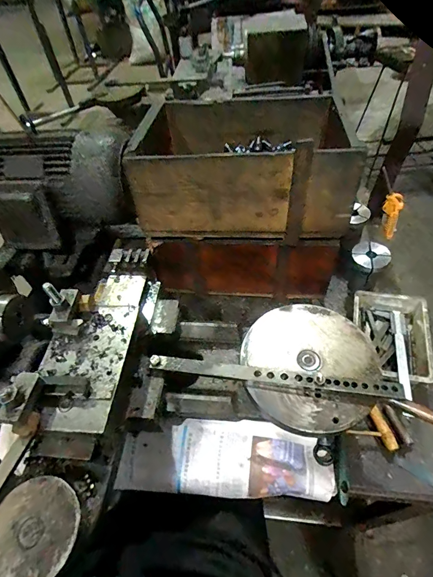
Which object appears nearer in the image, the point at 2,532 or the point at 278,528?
the point at 2,532

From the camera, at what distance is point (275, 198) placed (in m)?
0.52

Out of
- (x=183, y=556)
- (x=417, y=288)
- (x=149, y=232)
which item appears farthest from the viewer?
(x=417, y=288)

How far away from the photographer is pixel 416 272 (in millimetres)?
1702

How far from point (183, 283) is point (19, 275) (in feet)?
1.14

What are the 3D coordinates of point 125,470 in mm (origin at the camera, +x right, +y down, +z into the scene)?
(-140, 282, 516)

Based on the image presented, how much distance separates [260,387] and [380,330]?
0.993 feet

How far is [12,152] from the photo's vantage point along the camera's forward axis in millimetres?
631

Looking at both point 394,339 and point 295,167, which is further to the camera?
point 394,339

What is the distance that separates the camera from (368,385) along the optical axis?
0.43 meters

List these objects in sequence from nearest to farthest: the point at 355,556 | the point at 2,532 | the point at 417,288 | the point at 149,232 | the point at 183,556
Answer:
the point at 2,532, the point at 183,556, the point at 149,232, the point at 355,556, the point at 417,288

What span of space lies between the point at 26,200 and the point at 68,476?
1.510 ft

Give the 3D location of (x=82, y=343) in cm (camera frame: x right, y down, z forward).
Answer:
(-18.0, 7.5, 44.8)

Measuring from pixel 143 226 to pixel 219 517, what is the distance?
0.48m

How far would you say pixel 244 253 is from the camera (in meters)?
0.62

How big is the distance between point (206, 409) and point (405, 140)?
0.66 metres

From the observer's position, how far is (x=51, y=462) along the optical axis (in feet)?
1.33

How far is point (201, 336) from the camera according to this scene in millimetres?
538

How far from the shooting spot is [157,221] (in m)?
0.57

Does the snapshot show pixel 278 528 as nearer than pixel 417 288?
Yes

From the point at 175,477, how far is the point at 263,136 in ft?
2.11

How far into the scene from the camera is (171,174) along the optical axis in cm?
50.3

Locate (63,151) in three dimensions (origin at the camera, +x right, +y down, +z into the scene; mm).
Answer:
(-298, -267, 646)
